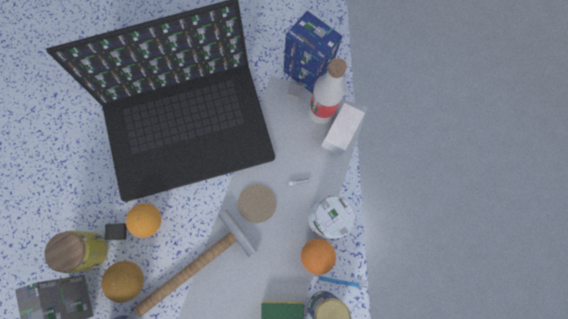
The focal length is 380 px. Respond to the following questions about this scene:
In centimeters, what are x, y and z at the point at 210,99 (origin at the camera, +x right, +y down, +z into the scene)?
(-17.1, -14.0, 87.5)

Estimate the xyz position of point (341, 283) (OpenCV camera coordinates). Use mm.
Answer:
(119, 259, 801)

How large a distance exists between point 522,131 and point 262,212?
4.172 feet

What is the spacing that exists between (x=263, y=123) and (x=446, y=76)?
3.532 ft

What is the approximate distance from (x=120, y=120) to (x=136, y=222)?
25.5 centimetres

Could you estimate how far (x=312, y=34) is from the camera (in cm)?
74.7

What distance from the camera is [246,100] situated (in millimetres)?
878

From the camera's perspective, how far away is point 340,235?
73.5 centimetres

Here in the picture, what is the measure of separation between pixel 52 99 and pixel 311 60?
2.031ft

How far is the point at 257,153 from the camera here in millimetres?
851

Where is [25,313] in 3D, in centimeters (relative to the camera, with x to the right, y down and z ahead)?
(-43.8, 26.2, 61.4)

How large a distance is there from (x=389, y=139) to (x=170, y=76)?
99.3 centimetres

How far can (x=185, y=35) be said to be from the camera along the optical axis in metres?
0.73

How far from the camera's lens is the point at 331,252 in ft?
2.50

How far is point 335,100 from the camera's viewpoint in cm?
74.8

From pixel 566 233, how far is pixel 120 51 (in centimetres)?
165.9

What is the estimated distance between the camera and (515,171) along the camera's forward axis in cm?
154.4

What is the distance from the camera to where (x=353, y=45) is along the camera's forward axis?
1644 mm
